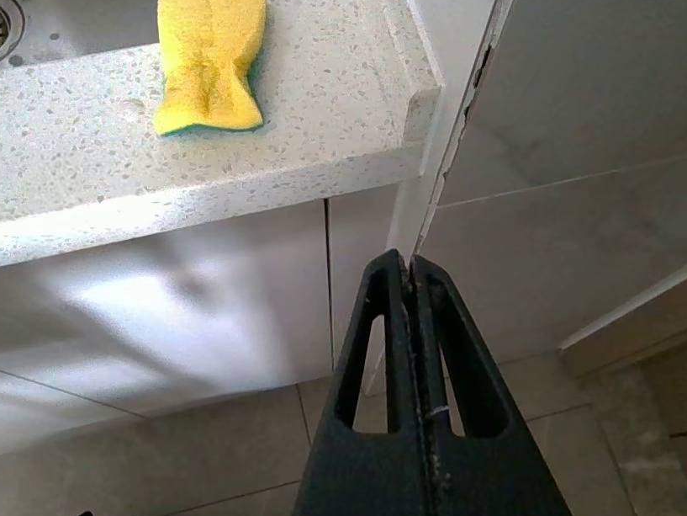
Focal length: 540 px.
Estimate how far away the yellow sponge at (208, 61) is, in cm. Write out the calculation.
Physical size: about 5.0 cm
Edge pixels: (161, 60), (251, 63)
Size in the image = sqrt((251 - 161)^2 + (63 - 60)^2) = 90 px
Distance from the camera = focal length * physical size / size in the image = 540 * 5.0 / 90 = 30.0 cm
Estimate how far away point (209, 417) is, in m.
1.155
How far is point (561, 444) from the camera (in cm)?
119.0
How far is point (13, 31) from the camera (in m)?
0.623
